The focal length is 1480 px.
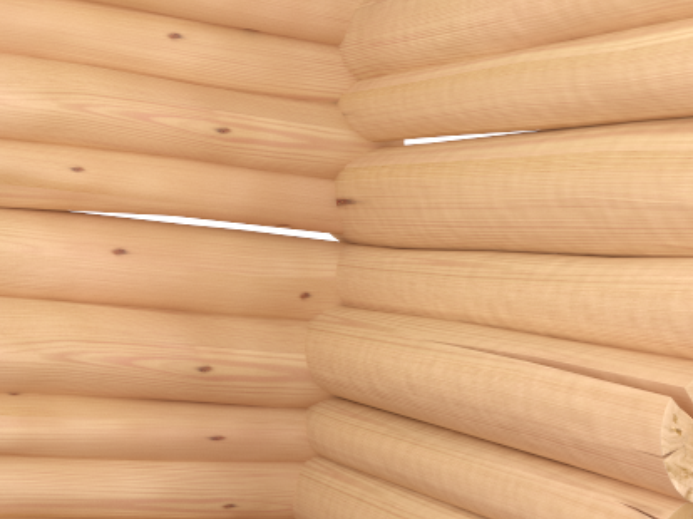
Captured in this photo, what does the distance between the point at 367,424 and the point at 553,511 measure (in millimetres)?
1786

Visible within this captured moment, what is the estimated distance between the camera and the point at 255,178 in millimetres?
7417

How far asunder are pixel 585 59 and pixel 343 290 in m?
2.41

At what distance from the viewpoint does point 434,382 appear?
6.02 m

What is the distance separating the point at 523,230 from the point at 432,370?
69cm

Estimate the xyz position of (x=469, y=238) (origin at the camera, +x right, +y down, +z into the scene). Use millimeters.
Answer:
(526, -88, 6330)

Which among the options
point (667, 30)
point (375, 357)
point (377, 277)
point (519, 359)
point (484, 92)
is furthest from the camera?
point (377, 277)

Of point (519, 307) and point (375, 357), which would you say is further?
point (375, 357)

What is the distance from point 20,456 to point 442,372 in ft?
7.34

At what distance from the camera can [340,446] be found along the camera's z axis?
23.2ft

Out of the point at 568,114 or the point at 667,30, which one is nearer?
the point at 667,30

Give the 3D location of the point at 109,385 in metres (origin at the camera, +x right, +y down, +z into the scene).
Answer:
(-1.11, 0.60, 7.11)

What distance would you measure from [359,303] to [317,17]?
141 centimetres

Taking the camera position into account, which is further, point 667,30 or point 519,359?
point 519,359

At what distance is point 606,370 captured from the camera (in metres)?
5.05

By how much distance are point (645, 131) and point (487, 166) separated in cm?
99

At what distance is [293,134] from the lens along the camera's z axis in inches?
290

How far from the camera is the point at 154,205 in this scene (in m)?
7.25

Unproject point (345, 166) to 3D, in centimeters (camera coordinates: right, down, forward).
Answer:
(0, -46, 752)

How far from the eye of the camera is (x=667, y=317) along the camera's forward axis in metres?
4.86

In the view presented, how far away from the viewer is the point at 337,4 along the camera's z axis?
24.2 ft

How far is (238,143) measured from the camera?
7.28 metres

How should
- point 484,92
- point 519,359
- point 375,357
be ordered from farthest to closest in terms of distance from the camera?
point 375,357
point 484,92
point 519,359
